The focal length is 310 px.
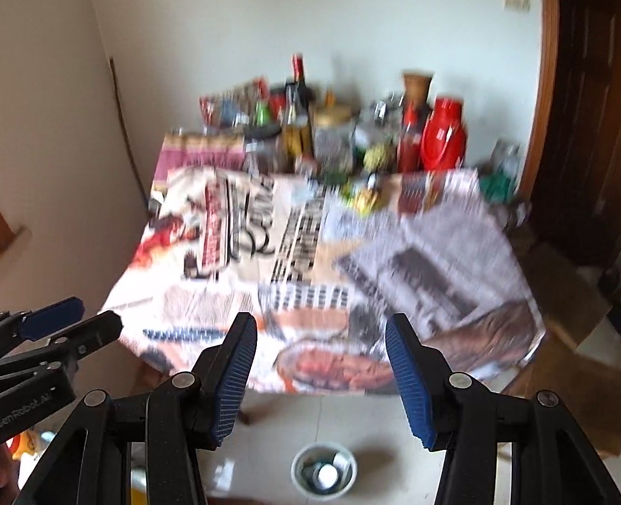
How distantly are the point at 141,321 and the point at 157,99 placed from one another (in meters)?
0.871

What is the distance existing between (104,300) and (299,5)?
47.16 inches

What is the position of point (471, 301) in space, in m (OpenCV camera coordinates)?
(0.244, 0.077, 0.422)

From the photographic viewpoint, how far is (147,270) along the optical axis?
1.895 ft

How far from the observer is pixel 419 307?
1.423 ft

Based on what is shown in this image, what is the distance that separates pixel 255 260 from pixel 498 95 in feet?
3.047

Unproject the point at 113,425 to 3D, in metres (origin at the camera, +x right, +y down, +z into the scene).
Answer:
(-0.053, 0.047, 0.061)

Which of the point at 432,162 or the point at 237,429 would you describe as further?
the point at 237,429

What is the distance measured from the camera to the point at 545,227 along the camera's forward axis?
66.03 inches

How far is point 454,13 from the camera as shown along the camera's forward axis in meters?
0.638

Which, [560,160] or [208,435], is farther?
[560,160]

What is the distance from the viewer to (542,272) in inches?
29.77

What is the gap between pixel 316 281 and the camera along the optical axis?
0.501m

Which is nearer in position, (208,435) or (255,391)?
(208,435)

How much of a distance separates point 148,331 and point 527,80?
1.254 metres

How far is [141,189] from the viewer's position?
1165mm

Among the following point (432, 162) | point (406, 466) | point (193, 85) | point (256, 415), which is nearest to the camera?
point (432, 162)

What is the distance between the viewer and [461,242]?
521mm

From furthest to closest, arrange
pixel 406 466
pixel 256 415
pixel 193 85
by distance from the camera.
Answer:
1. pixel 256 415
2. pixel 193 85
3. pixel 406 466

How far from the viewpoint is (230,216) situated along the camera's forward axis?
2.210 feet

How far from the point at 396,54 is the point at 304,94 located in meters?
0.339

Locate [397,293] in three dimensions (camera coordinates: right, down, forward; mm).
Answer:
(133, 63, 460)

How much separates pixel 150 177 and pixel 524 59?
58.75 inches
